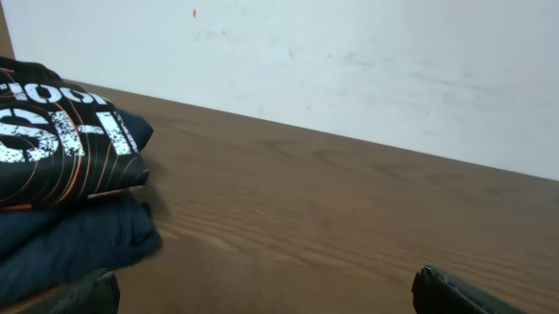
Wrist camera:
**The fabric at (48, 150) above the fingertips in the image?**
Yes.

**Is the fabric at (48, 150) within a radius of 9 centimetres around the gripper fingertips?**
No.

